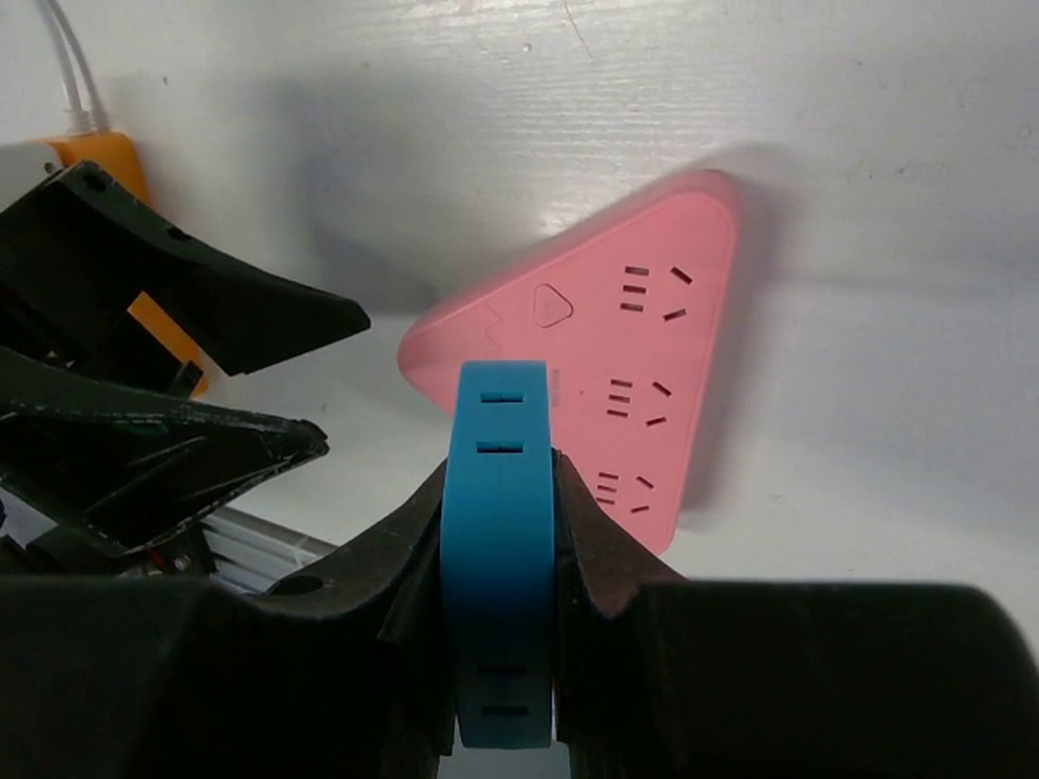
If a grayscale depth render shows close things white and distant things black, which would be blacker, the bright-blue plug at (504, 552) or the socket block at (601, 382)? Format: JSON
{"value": "the socket block"}
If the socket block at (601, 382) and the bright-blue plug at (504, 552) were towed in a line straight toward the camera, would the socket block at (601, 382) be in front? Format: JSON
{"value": "no"}
